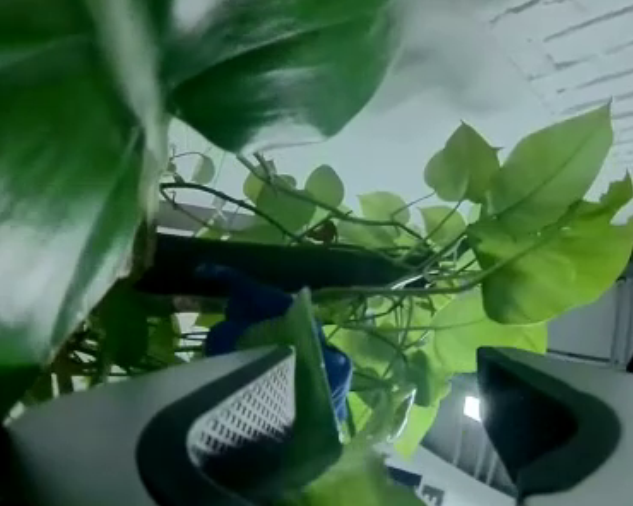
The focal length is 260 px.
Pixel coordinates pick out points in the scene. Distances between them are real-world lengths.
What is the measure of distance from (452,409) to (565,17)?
3.40m

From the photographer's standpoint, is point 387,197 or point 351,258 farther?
point 387,197

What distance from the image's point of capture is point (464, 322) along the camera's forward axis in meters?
0.28

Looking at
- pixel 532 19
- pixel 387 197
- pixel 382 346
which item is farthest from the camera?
pixel 387 197

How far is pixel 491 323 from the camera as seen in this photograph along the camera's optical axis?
0.820ft

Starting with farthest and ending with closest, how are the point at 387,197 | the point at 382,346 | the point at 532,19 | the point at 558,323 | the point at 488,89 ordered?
the point at 558,323, the point at 387,197, the point at 382,346, the point at 488,89, the point at 532,19

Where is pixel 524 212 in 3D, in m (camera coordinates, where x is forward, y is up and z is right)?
(0.225, 0.041, 0.230)

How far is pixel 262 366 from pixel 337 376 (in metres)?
0.12

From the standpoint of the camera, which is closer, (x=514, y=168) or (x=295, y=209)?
(x=514, y=168)

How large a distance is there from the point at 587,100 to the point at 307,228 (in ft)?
1.79

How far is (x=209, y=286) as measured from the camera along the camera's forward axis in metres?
0.28

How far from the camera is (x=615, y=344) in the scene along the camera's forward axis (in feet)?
3.12

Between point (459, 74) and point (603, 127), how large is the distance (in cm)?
22.9

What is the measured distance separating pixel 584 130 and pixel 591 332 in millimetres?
1937

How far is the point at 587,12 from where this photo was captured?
0.11 metres

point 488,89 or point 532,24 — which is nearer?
point 532,24

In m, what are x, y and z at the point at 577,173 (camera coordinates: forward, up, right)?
(0.178, 0.082, 0.276)

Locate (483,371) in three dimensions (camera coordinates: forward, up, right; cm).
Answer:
(7.3, -4.3, 5.4)

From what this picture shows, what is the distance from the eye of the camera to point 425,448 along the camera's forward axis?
2760 mm

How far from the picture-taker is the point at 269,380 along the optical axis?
0.273 ft

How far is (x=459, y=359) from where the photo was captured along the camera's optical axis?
26.2 cm

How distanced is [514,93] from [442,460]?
12.553ft

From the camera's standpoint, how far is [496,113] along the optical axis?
1.205ft
